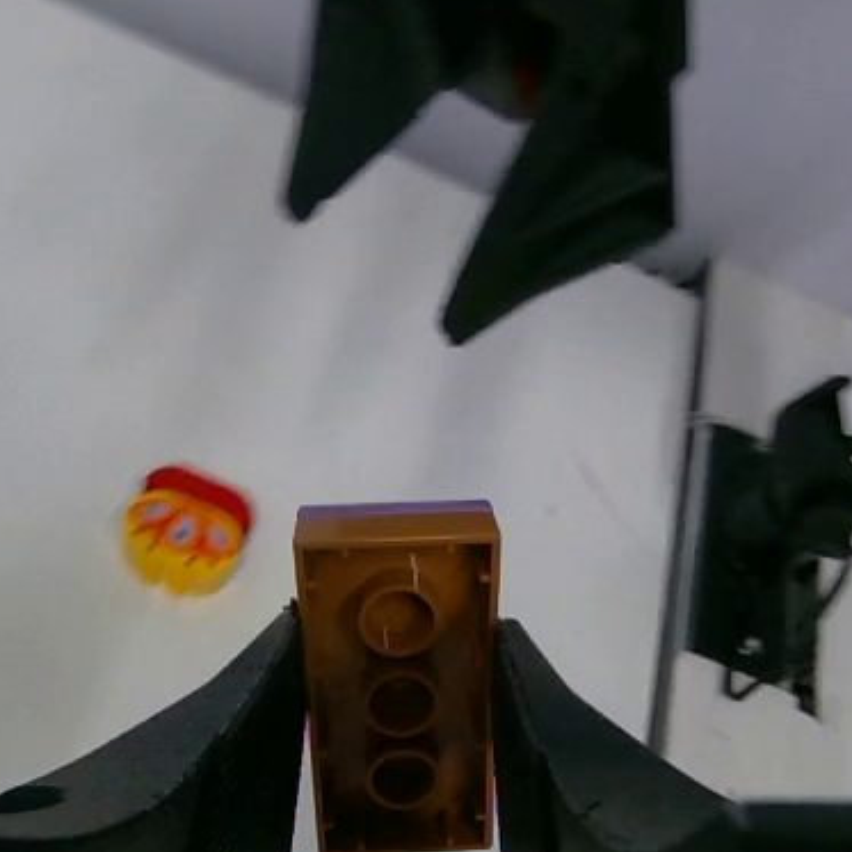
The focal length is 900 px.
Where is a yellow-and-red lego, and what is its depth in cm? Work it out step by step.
Position in the image: (188, 533)
Endpoints: (162, 591), (207, 473)
Apparent size = √((207 - 162)² + (591 - 473)²) = 126 px
Actual size ≈ 6.9 cm
Depth = focal length · actual size / apparent size = 900 · 6.9 / 126 = 49.3 cm
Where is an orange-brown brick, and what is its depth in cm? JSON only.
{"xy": [400, 750], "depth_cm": 15.2}
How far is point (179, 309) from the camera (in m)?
0.589
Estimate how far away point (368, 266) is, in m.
0.662
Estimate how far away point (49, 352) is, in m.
0.541
